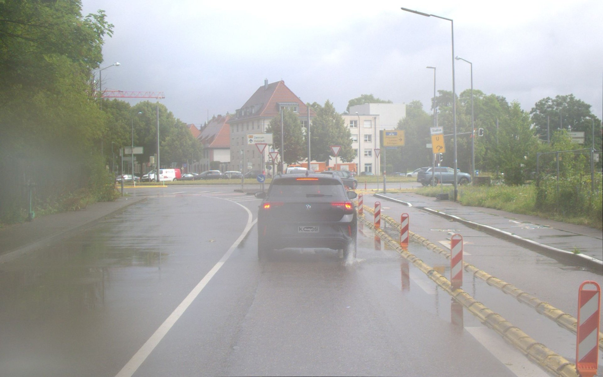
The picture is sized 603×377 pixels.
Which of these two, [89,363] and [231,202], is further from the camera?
[231,202]

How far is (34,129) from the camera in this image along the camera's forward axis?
1096 inches

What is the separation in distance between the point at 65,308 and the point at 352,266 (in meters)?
15.9

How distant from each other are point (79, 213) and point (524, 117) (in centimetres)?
3951

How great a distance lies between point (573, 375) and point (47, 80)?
1597 cm

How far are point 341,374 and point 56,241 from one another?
18296 millimetres

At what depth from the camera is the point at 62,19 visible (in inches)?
847

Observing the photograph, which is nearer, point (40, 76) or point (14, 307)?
point (40, 76)

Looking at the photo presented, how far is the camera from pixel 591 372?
752 centimetres

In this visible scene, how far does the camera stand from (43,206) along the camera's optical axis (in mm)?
38855

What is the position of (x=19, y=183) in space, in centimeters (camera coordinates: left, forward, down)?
(896, 3448, -3)

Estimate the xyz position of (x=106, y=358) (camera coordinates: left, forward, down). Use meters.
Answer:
(1.68, 9.34, 1.50)

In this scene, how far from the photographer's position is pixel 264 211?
1825 centimetres

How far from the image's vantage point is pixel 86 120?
2935 centimetres

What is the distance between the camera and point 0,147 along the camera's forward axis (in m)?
30.7

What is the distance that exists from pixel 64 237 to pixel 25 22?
25.0 feet

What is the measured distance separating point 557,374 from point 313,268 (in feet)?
33.9

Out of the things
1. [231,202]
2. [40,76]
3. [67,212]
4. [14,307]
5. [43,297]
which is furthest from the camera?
[67,212]

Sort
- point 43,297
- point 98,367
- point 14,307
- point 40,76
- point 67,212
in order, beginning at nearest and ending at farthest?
point 98,367 < point 40,76 < point 14,307 < point 43,297 < point 67,212

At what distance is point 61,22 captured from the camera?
21.6 meters

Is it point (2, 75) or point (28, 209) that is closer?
point (2, 75)

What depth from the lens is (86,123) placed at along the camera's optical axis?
29051mm

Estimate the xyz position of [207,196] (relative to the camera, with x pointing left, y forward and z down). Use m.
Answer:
(1.57, 18.25, 0.19)
